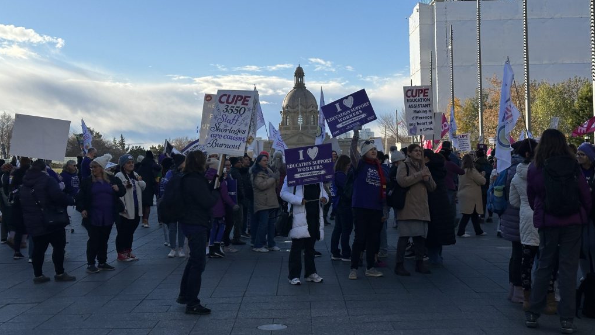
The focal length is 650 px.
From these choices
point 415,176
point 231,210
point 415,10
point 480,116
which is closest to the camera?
point 415,176

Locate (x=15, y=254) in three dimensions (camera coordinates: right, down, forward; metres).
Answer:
(-5.02, 1.54, 11.65)

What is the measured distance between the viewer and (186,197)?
7.25 m

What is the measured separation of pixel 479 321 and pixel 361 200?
268cm

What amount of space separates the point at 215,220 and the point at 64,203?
315cm

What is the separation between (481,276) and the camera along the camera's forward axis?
29.8 ft

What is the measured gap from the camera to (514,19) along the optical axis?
75.5 m

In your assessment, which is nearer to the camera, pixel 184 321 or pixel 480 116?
pixel 184 321

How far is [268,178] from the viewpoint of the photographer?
12031mm

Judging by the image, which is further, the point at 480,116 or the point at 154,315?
the point at 480,116

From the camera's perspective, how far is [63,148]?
10.0 m

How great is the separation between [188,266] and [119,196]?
3333 mm

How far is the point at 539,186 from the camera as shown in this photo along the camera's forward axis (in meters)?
6.32

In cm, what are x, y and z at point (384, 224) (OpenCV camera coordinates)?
(154, 100, 1155)

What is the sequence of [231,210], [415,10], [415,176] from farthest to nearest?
[415,10] > [231,210] > [415,176]

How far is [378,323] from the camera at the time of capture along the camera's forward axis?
6.56 m

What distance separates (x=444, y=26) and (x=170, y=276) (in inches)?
2739

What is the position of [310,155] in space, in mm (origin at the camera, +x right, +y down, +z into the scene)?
(178, -162, 9078)

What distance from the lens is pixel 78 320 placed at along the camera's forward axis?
6976mm

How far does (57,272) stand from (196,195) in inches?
132

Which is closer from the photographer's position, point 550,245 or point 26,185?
point 550,245

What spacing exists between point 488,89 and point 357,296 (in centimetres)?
6044

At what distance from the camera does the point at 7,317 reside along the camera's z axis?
23.7ft
